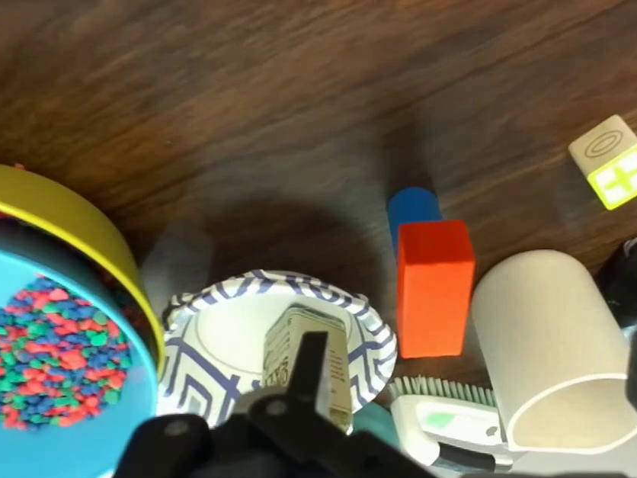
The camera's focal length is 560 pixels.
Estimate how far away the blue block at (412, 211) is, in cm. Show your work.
Actual size ≈ 3.1 cm
Opposite edges: (389, 228), (435, 195)
Size in the image = √((435 - 389)² + (228 - 195)²) = 57 px
Depth = focal length × actual size / size in the image = 560 × 3.1 / 57 = 30.5 cm
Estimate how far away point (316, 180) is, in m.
0.299
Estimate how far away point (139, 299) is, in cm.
25.4
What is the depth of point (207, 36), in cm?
24.5
